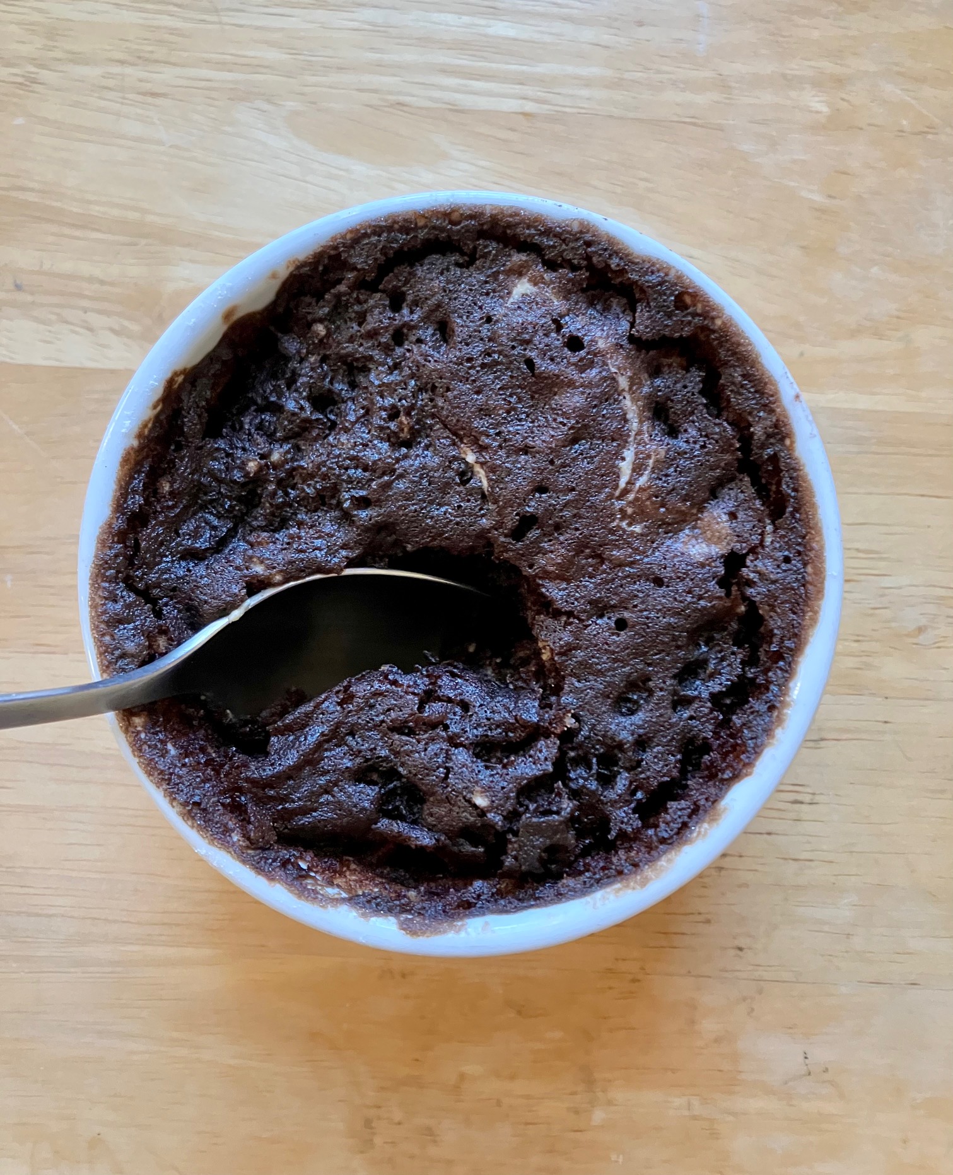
Q1. Quick check: width of the white ramekin? No need to be exact.
A1. 9 cm

Q2. How wide is the chocolate mug cake, so I know how far to open the claw? No need to be exact.
A2. 9 cm

